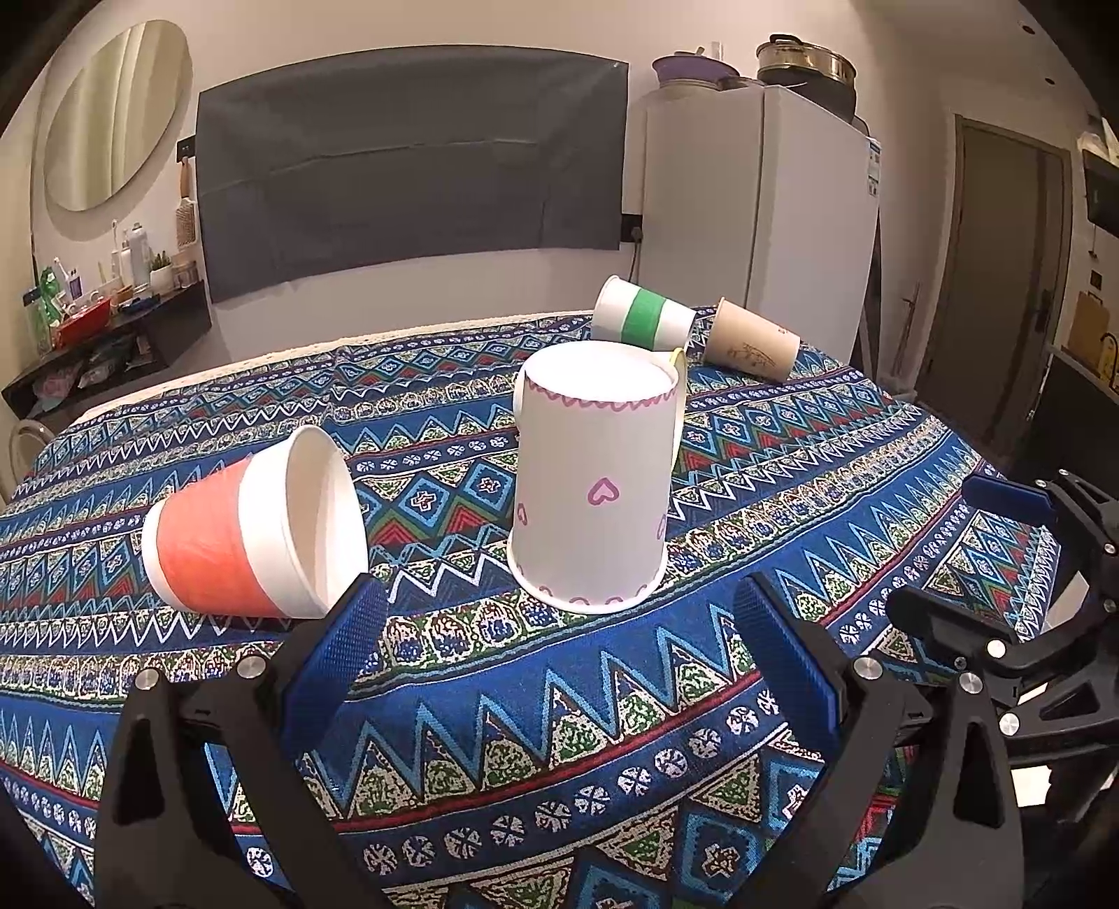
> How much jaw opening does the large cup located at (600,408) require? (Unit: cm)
about 5.5 centimetres
